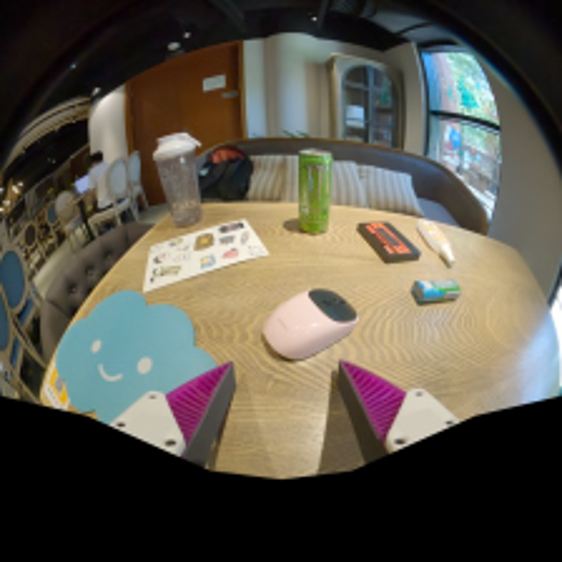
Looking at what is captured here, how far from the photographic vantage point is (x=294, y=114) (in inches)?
80.64

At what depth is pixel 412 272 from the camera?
0.312m

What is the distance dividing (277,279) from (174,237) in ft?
0.885

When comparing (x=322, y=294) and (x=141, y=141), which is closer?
(x=322, y=294)

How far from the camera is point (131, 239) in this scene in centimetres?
63.8

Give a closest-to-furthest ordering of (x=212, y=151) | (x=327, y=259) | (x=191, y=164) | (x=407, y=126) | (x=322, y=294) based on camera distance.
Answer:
(x=322, y=294), (x=327, y=259), (x=191, y=164), (x=212, y=151), (x=407, y=126)

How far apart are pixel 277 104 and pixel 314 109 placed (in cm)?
45.6

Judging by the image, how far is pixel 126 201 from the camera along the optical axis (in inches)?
79.10

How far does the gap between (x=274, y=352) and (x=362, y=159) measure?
1373 mm

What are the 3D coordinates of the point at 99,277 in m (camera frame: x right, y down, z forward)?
(-0.627, -0.011, 0.554)

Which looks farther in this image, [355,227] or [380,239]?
[355,227]

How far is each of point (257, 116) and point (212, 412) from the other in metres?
2.922

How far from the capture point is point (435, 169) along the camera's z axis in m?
1.035

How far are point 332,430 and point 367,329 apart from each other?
4.84 inches

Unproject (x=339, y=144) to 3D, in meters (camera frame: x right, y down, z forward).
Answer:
(0.375, -0.872, 1.174)

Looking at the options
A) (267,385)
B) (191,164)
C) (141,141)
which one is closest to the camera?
(267,385)

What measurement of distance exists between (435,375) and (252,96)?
9.822 ft

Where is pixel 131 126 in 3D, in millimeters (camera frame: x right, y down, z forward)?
(-2242, -2301, 1999)

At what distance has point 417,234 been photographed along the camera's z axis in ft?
1.339

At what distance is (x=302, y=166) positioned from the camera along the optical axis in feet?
1.084

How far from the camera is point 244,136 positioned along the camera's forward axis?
228.5 centimetres

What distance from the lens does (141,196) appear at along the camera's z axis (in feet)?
8.671

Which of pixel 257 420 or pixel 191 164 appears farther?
pixel 191 164
